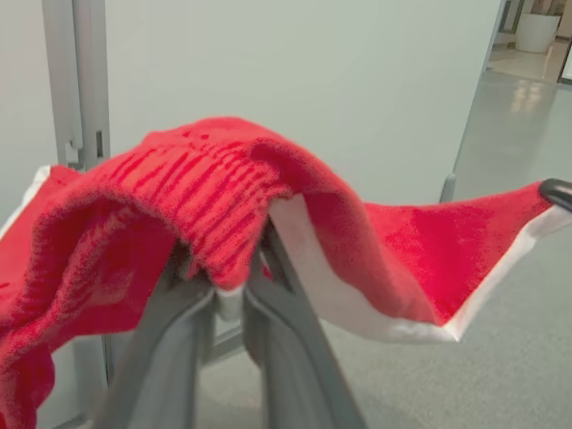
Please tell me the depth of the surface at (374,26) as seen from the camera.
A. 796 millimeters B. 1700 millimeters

A

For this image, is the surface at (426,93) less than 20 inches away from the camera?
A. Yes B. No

B

